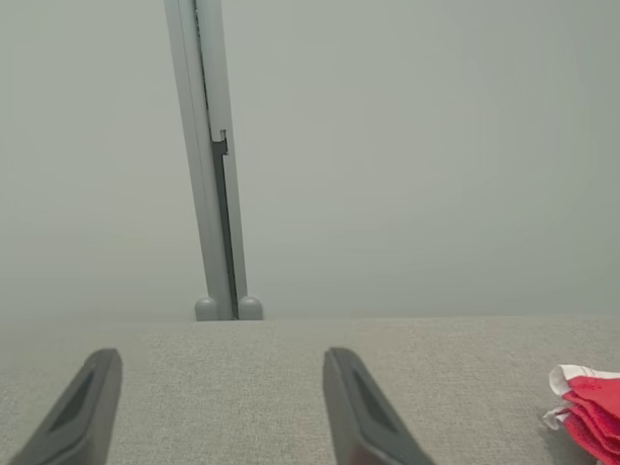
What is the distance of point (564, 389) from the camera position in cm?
31.5

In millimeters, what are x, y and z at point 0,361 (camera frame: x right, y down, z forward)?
(-285, 115, 407)

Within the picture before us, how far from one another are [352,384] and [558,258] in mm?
771

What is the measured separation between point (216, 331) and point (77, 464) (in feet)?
1.304

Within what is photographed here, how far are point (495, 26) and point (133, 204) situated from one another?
532mm

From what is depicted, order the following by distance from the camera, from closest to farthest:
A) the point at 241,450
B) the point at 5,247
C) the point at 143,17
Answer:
the point at 241,450 < the point at 143,17 < the point at 5,247

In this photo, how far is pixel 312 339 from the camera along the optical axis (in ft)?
1.449

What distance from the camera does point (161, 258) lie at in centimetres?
79.0

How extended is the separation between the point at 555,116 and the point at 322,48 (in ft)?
1.013

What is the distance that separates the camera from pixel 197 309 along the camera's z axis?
81.2cm

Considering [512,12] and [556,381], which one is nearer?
[556,381]

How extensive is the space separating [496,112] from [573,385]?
48.3cm

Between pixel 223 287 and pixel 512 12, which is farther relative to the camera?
pixel 223 287

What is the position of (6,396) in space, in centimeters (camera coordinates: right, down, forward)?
(-24.2, 12.8, 34.8)

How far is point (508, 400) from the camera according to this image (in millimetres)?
354

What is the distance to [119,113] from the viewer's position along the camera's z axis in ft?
2.357

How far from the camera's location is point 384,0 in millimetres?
681

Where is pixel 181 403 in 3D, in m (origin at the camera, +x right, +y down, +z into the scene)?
(-0.092, 0.123, 0.339)

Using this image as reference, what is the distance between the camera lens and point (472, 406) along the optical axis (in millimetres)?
346

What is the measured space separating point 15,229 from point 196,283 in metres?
0.316

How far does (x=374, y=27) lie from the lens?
689 mm

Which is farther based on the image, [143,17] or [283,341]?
[143,17]

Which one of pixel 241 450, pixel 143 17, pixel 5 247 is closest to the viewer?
pixel 241 450
